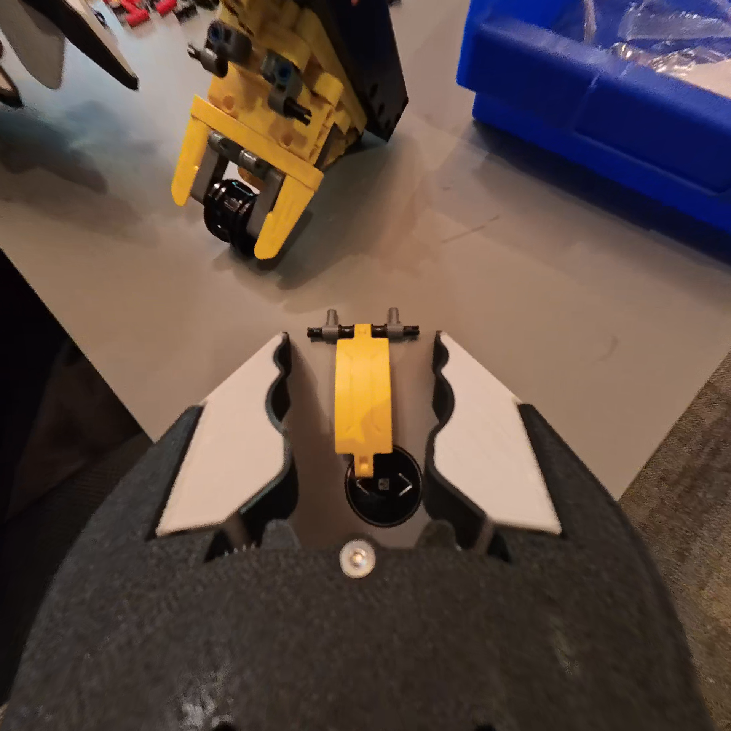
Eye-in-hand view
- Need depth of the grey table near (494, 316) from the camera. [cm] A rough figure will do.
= 16
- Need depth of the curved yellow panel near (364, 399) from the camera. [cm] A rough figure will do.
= 13
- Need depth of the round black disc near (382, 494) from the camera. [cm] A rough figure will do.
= 14
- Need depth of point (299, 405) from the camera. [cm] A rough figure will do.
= 15
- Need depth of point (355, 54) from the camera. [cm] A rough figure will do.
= 12
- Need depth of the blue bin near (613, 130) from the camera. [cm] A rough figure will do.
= 14
